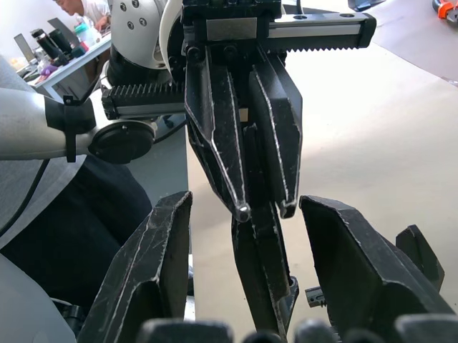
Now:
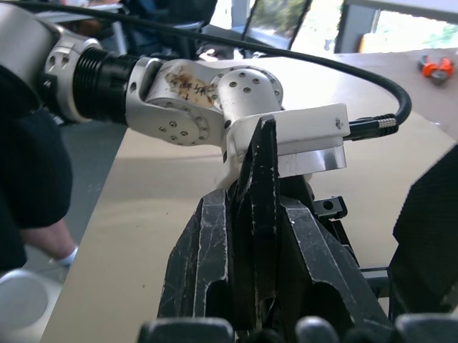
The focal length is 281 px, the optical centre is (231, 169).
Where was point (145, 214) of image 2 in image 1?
[228, 242]
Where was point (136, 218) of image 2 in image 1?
[223, 246]
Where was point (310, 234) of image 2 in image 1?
on the gripper
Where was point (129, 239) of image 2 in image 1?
[225, 264]
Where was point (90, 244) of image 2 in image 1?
[201, 273]
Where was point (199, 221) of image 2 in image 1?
on the gripper
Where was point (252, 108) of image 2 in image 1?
hidden
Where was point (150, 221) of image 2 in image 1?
hidden
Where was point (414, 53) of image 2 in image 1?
out of view
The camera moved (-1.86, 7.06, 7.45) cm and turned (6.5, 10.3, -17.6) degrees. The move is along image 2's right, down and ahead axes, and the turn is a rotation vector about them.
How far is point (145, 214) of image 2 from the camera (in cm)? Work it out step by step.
In image 1: (228, 242)
Lens distortion: small
Corrected for the turn = (228, 242) rotated by (-6.5, -10.3, 17.6) degrees = (148, 267)
Parallax in y = 267 − 214 = 53 px
Pixels from centre = 267 − 169 = 98 px
Depth = (focal length × move down − pixels from centre × move ahead) ÷ parallax = (281 × 7.06 − 98 × 7.45) ÷ 53 = (1983.86 − 730.1) ÷ 53 = 1253.76 ÷ 53 = 23.7 cm
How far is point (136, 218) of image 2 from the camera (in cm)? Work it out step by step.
In image 1: (223, 246)
Lens distortion: small
Corrected for the turn = (223, 246) rotated by (-6.5, -10.3, 17.6) degrees = (141, 269)
Parallax in y = 269 − 218 = 51 px
Pixels from centre = 269 − 169 = 100 px
Depth = (focal length × move down − pixels from centre × move ahead) ÷ parallax = (281 × 7.06 − 100 × 7.45) ÷ 51 = (1983.86 − 745) ÷ 51 = 1238.86 ÷ 51 = 24.3 cm
